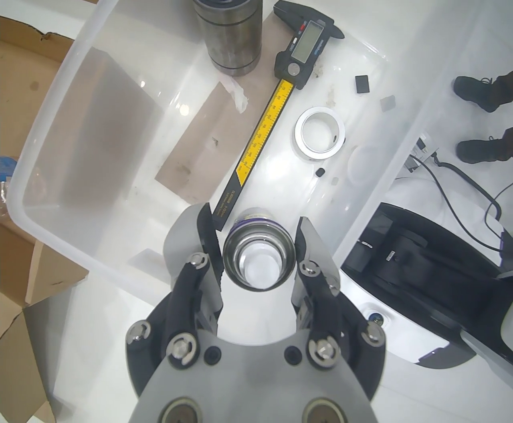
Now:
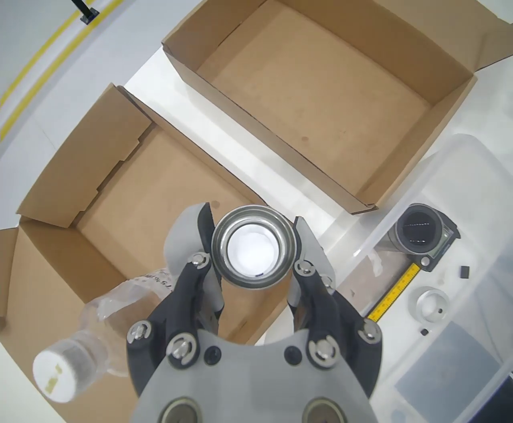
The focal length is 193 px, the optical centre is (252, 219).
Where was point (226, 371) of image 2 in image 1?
on the gripper
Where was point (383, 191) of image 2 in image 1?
out of view
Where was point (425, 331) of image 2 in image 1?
[322, 171]
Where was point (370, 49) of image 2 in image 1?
out of view
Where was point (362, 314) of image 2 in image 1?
[234, 165]
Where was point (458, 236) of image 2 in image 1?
[340, 35]
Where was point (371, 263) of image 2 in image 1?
[231, 96]
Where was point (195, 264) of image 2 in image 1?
on the gripper
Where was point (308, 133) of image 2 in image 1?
out of view
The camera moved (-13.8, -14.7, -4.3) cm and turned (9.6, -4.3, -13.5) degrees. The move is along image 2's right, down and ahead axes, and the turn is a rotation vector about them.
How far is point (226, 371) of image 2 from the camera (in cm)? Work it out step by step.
In image 1: it moves with the camera, so can't triangulate
Depth: about 5.6 cm
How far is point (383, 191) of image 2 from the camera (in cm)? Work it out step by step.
In image 1: out of view, so can't triangulate
Depth: about 19.6 cm
